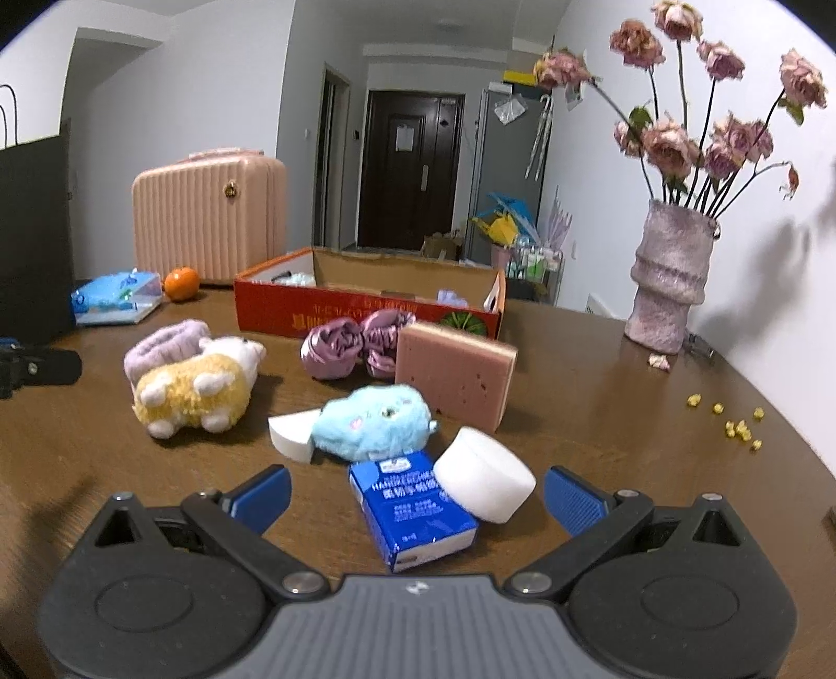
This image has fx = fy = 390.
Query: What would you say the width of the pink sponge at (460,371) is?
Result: Approx. 10.2cm.
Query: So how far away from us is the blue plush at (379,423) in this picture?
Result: Approx. 26.6cm.
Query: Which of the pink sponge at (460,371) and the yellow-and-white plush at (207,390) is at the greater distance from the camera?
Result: The pink sponge.
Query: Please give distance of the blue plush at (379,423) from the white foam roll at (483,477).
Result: Approx. 8.6cm.
